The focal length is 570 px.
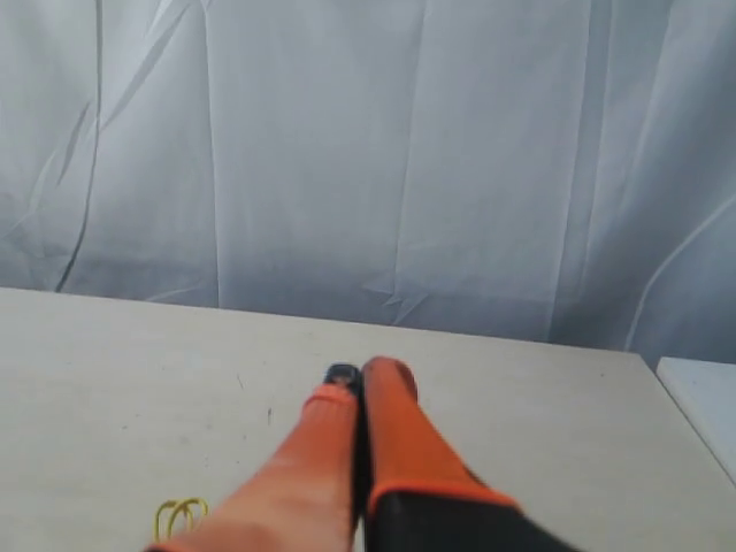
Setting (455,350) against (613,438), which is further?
(455,350)

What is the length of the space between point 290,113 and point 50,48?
0.944 ft

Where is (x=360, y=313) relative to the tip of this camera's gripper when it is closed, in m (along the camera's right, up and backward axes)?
(-0.008, -0.055, -0.688)

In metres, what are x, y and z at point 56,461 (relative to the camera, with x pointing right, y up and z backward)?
(-0.261, -0.177, -0.482)

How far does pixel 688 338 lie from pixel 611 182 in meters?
0.269

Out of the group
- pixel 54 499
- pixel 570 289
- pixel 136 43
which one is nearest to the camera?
pixel 54 499

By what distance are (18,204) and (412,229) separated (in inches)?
20.80

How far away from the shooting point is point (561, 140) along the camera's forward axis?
0.687 metres

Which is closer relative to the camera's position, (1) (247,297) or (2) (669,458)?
(2) (669,458)

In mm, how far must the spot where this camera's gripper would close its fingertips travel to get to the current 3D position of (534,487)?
455

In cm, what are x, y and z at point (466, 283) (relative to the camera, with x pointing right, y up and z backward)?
(13.7, -4.3, -77.9)

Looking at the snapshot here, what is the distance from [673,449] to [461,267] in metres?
0.318

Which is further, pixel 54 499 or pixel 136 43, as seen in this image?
pixel 136 43

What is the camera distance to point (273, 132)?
2.298 ft

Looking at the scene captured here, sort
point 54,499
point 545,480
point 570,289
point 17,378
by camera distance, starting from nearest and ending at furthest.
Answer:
point 54,499
point 545,480
point 17,378
point 570,289

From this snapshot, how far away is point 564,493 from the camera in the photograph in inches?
19.99

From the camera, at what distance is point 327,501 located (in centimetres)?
6.9

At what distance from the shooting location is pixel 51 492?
1.491ft

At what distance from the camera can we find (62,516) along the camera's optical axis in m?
0.435

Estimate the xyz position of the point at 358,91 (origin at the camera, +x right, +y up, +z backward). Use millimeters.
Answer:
(-10, 190, -672)

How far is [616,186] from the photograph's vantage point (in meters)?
0.709

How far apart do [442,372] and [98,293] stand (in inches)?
20.00

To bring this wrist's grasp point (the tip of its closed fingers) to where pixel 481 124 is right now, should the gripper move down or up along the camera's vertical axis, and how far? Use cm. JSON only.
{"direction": "up", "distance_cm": 18.5}

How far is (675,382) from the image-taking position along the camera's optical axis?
0.664m

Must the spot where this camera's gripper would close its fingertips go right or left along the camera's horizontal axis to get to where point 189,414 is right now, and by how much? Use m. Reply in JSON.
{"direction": "left", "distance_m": 0.171}

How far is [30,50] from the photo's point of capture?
67.3 cm

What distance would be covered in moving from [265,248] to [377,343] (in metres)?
0.207
